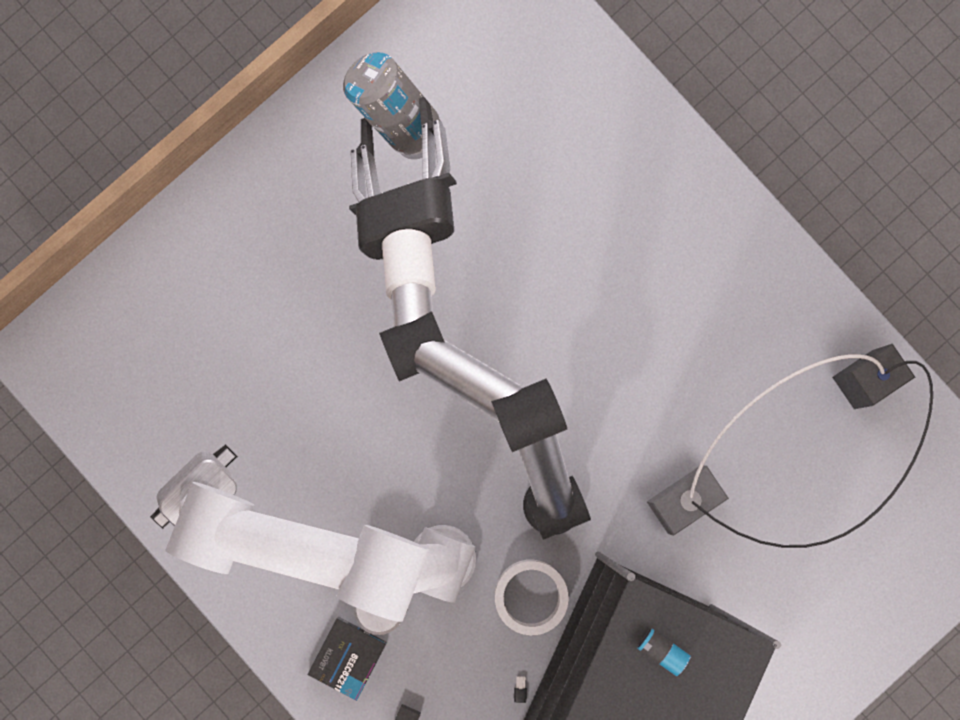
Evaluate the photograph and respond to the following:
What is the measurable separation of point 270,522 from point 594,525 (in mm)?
684

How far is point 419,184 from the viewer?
73.40 inches

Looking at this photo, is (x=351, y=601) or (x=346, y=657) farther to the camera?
(x=346, y=657)

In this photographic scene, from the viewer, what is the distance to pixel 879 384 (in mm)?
2063

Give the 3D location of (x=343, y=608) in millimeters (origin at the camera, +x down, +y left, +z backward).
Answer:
(339, 186, -2153)

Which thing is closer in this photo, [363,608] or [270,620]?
[363,608]

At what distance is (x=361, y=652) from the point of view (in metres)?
2.121

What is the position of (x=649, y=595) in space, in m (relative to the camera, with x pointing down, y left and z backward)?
(0.250, -0.180, -1.675)

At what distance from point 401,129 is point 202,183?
1.267 feet

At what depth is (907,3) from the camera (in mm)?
2976

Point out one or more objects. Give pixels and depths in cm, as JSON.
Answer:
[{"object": "jar", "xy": [387, 101], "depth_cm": 189.5}]

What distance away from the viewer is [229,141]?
2.201m

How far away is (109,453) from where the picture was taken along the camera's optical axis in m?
2.169

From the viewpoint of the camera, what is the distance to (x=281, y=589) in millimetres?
2155

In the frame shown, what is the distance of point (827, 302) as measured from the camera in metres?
2.182

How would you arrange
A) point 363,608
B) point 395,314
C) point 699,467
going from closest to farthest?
point 363,608 < point 395,314 < point 699,467

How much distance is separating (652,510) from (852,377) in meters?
0.323

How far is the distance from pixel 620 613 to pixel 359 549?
0.311m
